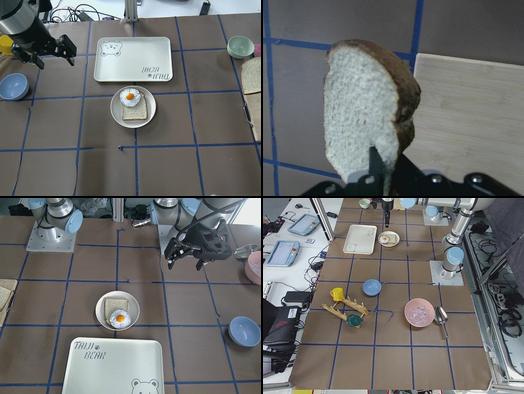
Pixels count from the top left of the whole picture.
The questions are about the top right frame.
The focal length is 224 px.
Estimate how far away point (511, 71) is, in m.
0.292
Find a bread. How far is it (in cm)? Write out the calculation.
Position in the image: (359, 109)
Edge pixels: (364, 170), (377, 44)
Apparent span = √((377 − 364)² + (170 − 44)²) = 127 px
True span ≈ 8.7 cm
Distance = focal length × true span / apparent span = 224 × 8.7 / 127 = 15.3 cm
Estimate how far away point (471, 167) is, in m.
0.341
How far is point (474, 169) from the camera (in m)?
0.341
